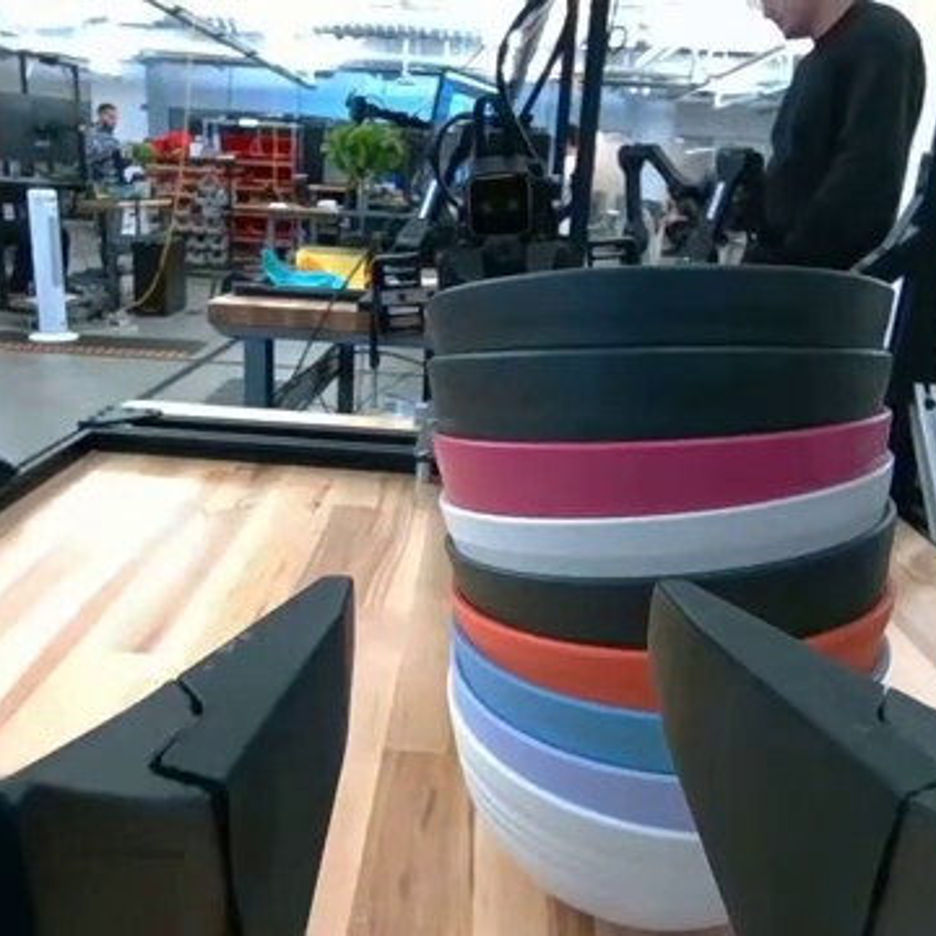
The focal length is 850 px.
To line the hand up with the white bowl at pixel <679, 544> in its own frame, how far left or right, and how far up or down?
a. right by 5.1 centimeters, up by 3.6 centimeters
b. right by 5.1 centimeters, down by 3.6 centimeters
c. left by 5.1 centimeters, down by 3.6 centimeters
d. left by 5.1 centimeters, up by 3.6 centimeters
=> b
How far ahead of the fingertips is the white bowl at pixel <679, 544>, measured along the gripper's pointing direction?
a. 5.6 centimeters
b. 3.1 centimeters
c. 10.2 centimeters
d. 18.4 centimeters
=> c
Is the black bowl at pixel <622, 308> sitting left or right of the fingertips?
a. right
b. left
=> a
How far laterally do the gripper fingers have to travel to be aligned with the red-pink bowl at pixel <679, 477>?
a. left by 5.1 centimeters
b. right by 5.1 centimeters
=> b
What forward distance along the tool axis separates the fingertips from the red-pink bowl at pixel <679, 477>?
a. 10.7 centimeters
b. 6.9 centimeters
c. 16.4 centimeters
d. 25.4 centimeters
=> a
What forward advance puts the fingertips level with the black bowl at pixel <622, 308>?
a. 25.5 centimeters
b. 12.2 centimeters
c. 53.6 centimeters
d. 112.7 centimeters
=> b
